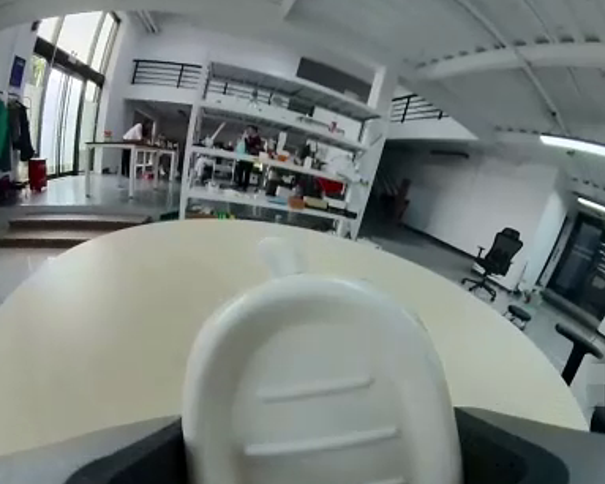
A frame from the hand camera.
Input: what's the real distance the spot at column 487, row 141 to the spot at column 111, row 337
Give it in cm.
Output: About 517.1 centimeters.
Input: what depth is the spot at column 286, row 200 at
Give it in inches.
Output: Close to 100.7 inches.
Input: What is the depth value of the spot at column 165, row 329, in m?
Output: Approximately 0.255 meters.
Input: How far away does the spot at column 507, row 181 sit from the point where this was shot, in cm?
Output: Maybe 391.7 centimeters.
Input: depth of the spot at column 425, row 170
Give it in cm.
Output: 570.1 centimeters from the camera.
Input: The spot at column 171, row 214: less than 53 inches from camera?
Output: no
